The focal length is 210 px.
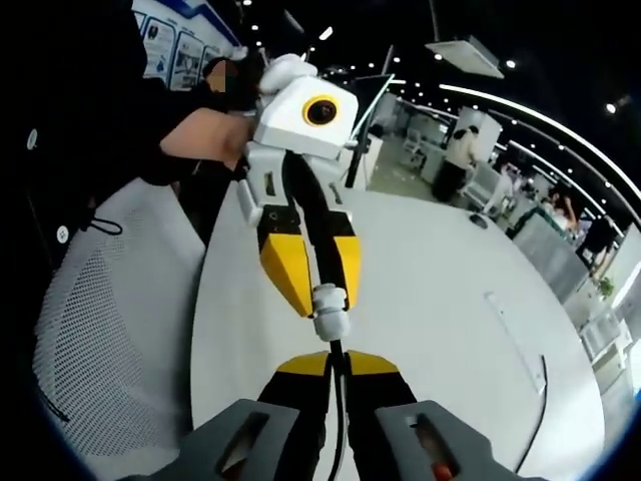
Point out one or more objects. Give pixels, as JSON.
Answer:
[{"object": "cable gland", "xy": [331, 302]}]

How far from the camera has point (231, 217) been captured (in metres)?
0.41

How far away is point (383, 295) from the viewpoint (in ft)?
1.13

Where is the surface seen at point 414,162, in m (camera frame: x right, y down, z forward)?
(1.876, -1.930, 4.171)

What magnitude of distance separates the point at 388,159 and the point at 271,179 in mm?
4676

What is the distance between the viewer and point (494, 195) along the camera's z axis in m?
2.04

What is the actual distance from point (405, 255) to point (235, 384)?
39.9 cm

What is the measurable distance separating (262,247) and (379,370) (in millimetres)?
93

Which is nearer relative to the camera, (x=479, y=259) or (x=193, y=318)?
(x=193, y=318)

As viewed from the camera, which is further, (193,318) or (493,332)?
(493,332)

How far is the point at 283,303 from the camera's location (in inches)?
11.43

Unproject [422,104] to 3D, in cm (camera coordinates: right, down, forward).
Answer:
(243.2, -381.3, 423.6)

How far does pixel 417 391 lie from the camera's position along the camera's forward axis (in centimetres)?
22.0

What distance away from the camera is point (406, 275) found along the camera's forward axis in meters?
0.39

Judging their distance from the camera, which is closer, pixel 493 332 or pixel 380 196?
pixel 493 332

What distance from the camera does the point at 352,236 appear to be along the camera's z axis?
14.8 centimetres

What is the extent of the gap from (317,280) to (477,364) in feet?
1.04

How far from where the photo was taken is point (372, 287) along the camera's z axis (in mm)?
352
